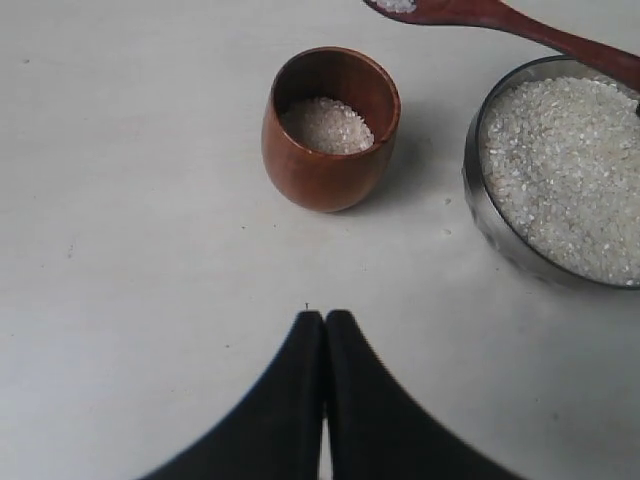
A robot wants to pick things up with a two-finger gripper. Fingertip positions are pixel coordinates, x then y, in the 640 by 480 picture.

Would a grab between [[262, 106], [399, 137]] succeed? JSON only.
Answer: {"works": true}

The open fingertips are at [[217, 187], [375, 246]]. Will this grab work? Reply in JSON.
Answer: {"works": false, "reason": "misses"}

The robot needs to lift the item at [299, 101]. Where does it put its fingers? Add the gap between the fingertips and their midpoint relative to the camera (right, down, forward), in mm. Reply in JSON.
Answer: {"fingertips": [[253, 152], [390, 183]], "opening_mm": 90, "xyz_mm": [2, -32, 314]}

